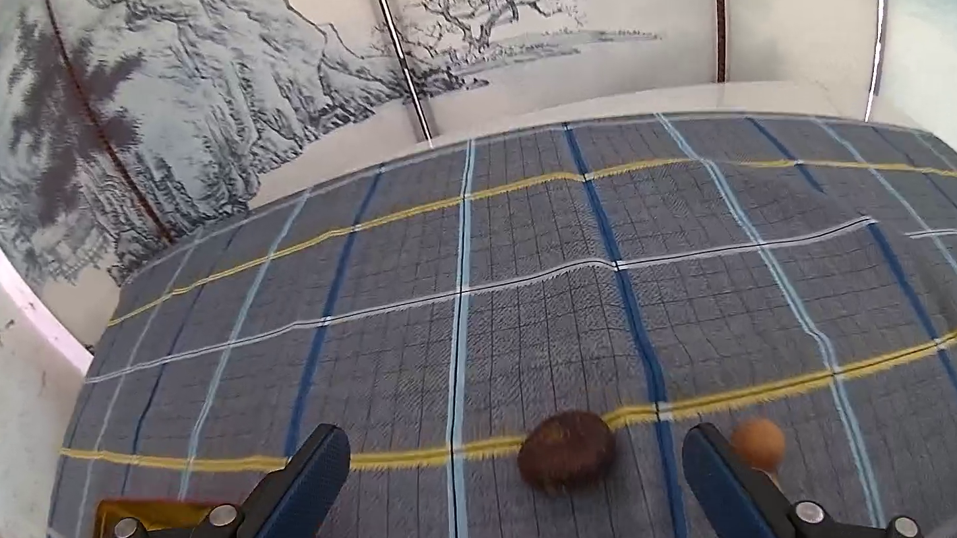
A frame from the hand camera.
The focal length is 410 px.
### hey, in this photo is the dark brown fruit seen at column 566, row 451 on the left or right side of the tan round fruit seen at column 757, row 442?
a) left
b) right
a) left

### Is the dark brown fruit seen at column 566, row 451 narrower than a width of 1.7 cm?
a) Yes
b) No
b) No

